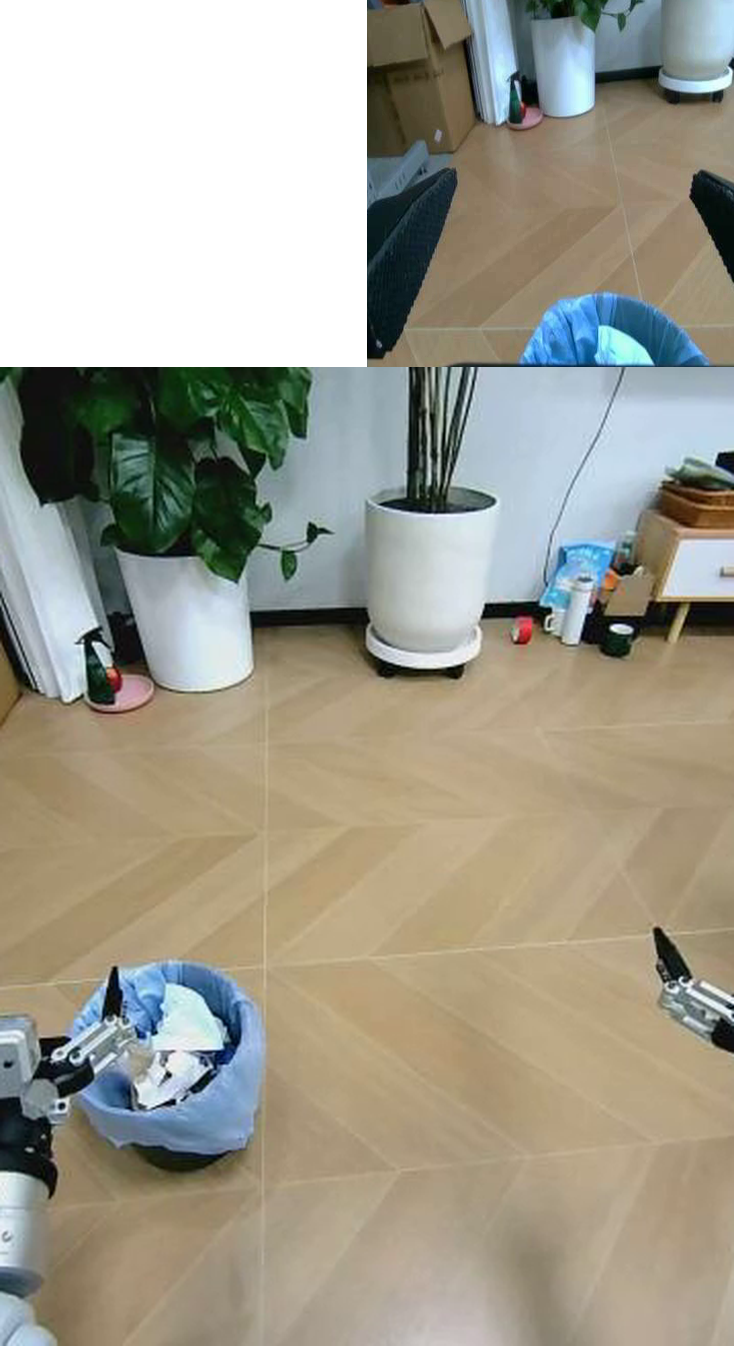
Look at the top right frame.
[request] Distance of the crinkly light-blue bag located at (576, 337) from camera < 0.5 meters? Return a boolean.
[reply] true
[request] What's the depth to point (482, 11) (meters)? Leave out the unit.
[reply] 1.451
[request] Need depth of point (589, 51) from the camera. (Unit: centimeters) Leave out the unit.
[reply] 156.0
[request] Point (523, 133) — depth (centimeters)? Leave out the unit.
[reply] 154.5
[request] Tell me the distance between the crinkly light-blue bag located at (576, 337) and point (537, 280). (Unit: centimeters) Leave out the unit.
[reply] 39.6
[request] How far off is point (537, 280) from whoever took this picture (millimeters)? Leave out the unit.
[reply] 798
